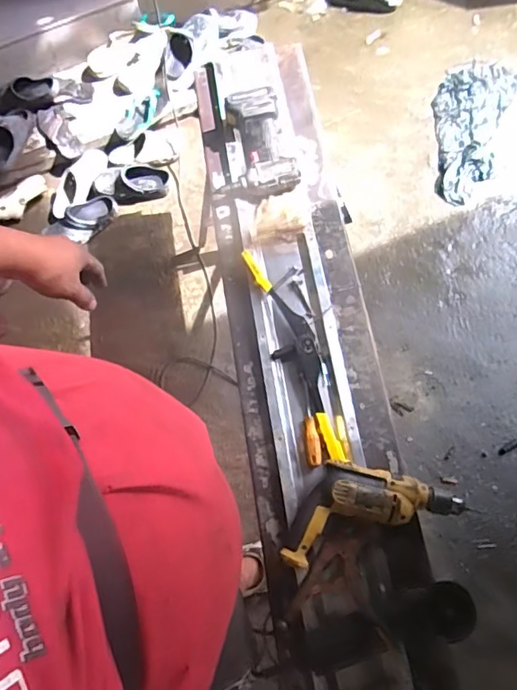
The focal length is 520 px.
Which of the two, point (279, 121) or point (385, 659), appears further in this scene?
point (279, 121)

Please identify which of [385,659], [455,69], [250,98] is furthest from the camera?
[455,69]

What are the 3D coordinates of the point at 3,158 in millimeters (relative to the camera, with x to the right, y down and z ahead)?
(-825, -604, 1668)

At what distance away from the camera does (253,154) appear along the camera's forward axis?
1.109 meters

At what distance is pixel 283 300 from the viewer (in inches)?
40.71

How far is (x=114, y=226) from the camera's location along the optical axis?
66.67 inches

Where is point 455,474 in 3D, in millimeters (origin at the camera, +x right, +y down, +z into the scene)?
(519, 341, 1357)

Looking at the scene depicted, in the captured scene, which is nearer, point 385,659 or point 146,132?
point 385,659

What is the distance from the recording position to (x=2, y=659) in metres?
0.194

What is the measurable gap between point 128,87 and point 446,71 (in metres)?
1.134

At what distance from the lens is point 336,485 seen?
83.6 centimetres

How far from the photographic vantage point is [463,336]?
4.871 feet

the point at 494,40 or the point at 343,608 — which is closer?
the point at 343,608

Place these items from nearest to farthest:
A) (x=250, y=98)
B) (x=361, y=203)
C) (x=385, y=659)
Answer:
1. (x=385, y=659)
2. (x=250, y=98)
3. (x=361, y=203)

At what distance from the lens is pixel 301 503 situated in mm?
856

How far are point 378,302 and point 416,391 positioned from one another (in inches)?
11.54

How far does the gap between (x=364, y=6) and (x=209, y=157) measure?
4.395 feet

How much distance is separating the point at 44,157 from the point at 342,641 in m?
1.650

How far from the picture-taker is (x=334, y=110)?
1.794 m

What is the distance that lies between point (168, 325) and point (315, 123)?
726mm

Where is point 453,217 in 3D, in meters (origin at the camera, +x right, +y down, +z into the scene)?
(0.617, -0.403, 1.628)

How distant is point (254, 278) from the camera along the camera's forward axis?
3.349ft

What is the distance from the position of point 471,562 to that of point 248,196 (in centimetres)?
102.0
